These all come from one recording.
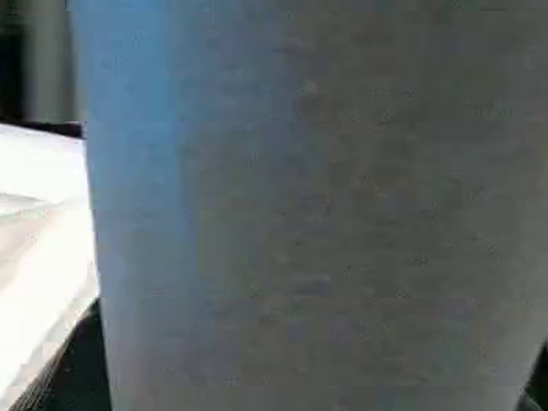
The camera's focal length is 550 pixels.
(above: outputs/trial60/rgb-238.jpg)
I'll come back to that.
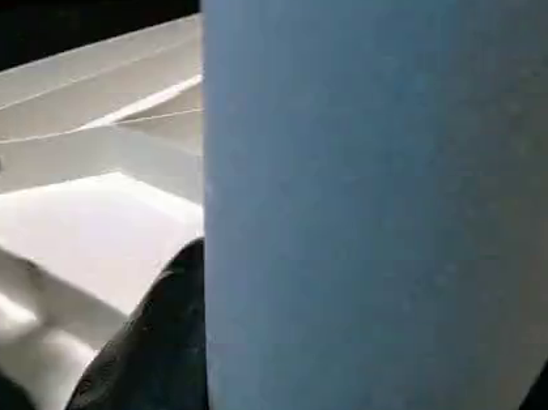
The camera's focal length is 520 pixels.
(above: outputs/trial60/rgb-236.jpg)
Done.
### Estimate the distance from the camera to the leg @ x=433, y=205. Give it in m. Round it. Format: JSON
{"estimate_m": 0.05}

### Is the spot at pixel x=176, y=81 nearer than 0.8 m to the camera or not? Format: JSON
{"estimate": true}

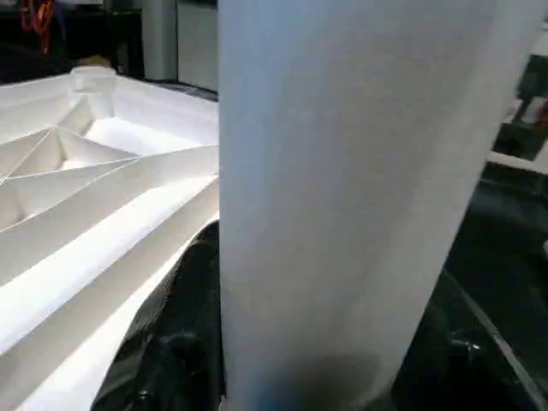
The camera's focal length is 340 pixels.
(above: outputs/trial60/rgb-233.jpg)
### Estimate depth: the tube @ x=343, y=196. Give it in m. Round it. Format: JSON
{"estimate_m": 0.05}

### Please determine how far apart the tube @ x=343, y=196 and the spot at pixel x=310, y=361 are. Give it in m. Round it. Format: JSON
{"estimate_m": 0.03}

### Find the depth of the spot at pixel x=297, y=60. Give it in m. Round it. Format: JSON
{"estimate_m": 0.04}

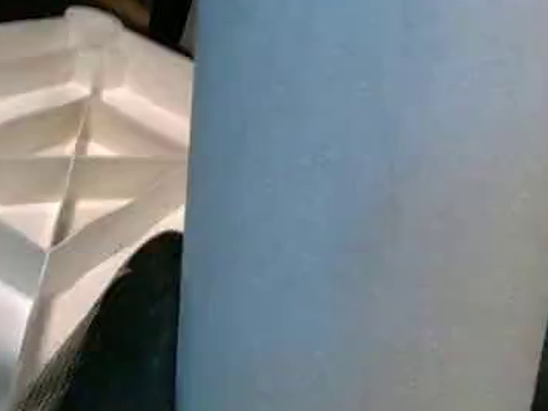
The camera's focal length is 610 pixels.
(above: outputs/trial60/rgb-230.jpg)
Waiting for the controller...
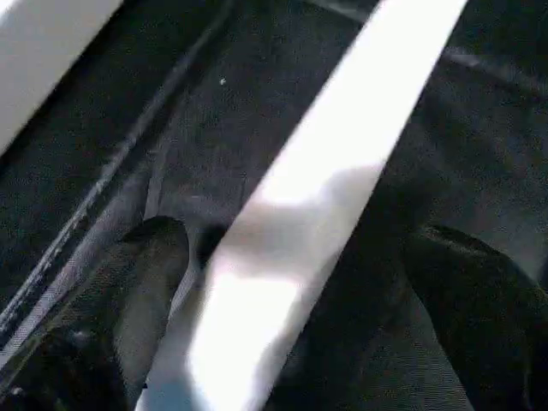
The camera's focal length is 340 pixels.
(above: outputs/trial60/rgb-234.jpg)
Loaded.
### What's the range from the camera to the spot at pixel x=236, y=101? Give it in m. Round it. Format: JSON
{"estimate_m": 0.17}

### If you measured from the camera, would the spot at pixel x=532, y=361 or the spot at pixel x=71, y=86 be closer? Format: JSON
{"estimate": "spot at pixel x=532, y=361"}

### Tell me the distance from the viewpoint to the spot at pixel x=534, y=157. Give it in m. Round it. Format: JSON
{"estimate_m": 0.16}

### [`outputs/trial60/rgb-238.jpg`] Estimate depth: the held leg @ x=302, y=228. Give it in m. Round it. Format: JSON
{"estimate_m": 0.05}

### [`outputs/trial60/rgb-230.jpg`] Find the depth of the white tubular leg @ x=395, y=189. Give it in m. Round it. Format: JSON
{"estimate_m": 0.07}

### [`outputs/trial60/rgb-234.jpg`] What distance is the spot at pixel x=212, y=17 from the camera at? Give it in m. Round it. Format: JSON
{"estimate_m": 0.18}

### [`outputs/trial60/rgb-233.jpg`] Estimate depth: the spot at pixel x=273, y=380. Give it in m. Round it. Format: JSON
{"estimate_m": 0.07}

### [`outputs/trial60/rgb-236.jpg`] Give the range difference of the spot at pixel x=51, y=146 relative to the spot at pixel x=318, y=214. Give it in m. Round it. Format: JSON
{"estimate_m": 0.26}

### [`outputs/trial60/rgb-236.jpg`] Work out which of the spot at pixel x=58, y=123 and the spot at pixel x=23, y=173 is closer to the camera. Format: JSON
{"estimate": "spot at pixel x=23, y=173"}

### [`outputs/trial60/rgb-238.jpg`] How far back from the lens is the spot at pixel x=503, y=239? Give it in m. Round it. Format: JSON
{"estimate_m": 0.05}

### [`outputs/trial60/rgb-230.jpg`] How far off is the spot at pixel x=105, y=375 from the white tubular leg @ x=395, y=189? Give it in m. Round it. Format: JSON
{"estimate_m": 0.04}

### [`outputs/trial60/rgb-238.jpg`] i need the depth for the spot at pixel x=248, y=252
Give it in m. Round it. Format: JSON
{"estimate_m": 0.05}

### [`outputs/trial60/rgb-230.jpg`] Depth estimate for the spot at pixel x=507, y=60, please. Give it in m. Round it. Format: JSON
{"estimate_m": 0.06}

